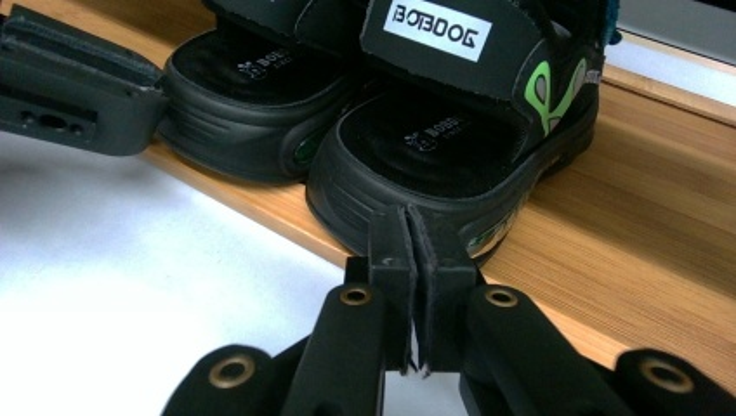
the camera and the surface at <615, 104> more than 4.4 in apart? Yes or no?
Yes
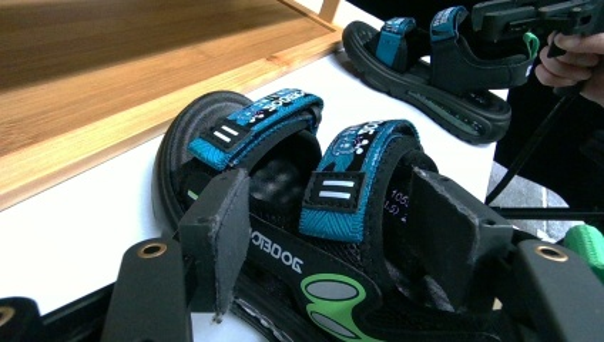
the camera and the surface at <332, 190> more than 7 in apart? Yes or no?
No
